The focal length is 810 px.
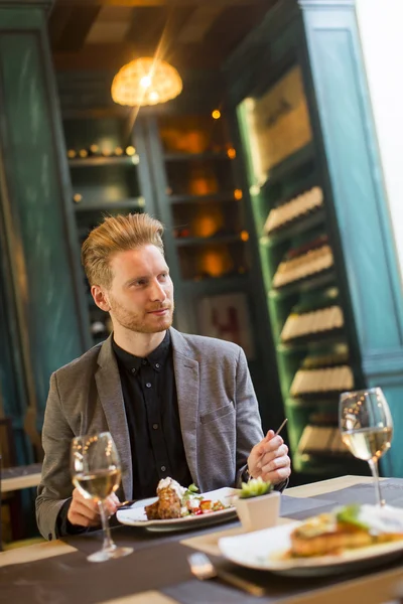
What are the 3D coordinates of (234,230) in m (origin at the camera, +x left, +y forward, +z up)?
(-0.28, 6.86, 0.61)

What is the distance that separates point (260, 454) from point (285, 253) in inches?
193

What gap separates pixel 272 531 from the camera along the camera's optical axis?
4.01 feet

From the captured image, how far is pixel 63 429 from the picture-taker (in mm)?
2088

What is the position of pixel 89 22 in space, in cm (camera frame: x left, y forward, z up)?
(85, 609, 211)

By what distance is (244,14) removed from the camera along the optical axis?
21.4 feet

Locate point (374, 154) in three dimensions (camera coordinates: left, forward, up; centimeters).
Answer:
(-118, 549, 100)

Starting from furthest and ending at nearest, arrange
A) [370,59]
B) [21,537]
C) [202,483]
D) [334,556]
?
[370,59], [21,537], [202,483], [334,556]

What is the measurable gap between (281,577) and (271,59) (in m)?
5.52

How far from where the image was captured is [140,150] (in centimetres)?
650

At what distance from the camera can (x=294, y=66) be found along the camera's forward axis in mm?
5891

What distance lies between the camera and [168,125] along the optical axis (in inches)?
269

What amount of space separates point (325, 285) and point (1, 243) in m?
2.39

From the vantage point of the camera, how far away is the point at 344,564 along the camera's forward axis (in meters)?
1.03

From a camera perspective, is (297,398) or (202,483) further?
(297,398)

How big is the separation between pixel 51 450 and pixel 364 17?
4552mm

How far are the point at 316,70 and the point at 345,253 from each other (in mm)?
1255

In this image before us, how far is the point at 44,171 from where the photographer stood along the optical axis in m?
5.36

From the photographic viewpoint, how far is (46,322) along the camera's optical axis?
5.27 m

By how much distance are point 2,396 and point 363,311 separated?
2.71m

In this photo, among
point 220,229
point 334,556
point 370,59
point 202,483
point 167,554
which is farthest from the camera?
point 220,229

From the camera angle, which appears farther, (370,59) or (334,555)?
(370,59)
